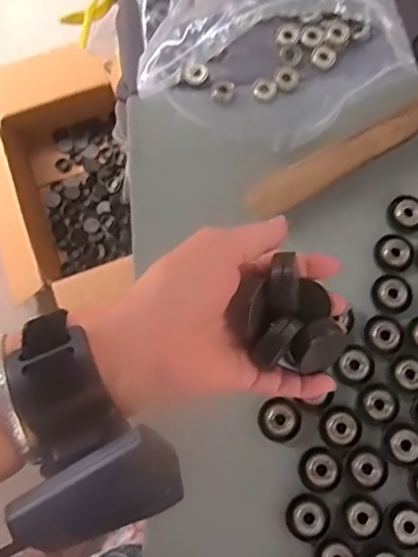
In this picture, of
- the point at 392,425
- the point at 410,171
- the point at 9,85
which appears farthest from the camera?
the point at 9,85

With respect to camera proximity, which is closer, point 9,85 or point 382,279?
point 382,279

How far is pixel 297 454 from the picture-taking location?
1.361ft

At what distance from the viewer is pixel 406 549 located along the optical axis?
0.40 meters

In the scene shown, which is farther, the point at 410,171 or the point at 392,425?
the point at 410,171

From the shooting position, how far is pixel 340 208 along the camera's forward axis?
450 millimetres

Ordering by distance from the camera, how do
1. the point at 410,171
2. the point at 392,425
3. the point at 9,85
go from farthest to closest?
the point at 9,85, the point at 410,171, the point at 392,425

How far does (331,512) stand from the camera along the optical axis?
0.41m

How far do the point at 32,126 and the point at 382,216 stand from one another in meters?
0.94

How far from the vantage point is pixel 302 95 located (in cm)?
47.6

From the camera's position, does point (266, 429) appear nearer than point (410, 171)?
Yes

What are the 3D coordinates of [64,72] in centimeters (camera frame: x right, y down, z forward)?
(-30.8, -44.0, 115.9)

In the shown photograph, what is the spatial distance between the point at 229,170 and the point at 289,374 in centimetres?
20.3

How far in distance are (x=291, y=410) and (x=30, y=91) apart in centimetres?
99.7

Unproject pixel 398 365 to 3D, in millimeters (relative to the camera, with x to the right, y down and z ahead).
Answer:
(148, 67, 422)

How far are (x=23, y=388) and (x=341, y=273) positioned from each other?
0.911 ft

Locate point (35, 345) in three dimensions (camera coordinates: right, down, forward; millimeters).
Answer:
(-76, 29, 246)

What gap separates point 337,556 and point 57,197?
3.242 ft

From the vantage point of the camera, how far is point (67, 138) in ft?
4.02

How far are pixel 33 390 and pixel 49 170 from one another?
1.05 metres

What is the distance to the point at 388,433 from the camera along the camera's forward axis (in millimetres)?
414

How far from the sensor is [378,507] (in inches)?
15.88

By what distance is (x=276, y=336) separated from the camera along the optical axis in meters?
0.29
